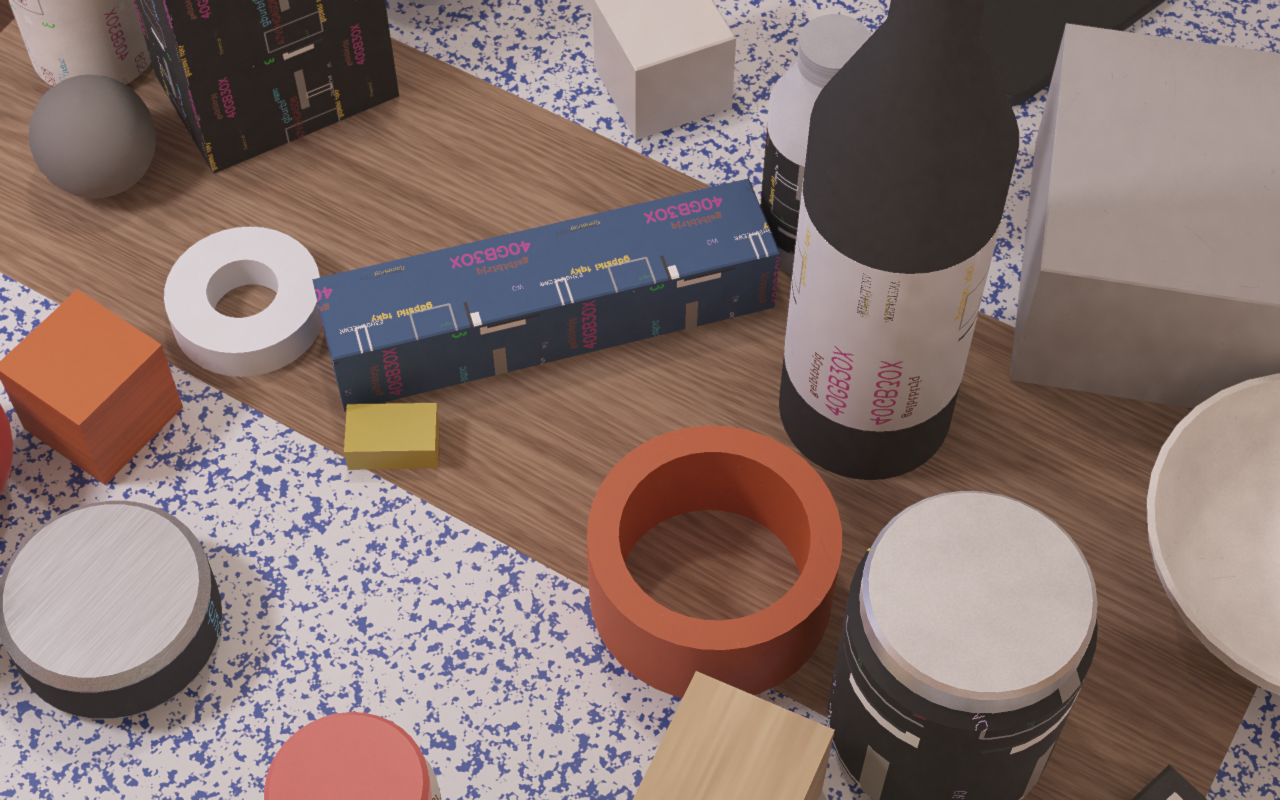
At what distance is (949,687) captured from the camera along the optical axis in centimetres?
69.2

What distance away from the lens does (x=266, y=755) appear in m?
0.802

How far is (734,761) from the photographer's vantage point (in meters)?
0.739

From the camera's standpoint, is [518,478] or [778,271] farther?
[778,271]

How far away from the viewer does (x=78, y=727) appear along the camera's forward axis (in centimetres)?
80.9

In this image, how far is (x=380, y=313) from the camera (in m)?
0.865

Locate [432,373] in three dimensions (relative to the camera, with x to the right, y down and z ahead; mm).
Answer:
(-90, -12, 883)

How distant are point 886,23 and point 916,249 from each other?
8.7 centimetres

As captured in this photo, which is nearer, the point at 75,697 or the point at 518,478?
the point at 75,697

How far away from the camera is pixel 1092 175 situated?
2.803 feet

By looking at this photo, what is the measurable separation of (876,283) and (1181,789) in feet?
0.753

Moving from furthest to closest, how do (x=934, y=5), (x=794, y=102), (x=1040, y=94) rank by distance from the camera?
(x=1040, y=94), (x=794, y=102), (x=934, y=5)

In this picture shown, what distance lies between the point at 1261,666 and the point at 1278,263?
0.164 metres

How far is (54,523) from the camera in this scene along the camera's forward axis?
2.685ft

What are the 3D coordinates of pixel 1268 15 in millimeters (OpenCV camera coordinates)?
(315, -193, 1016)

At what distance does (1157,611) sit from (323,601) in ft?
1.131

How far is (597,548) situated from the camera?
79.8cm
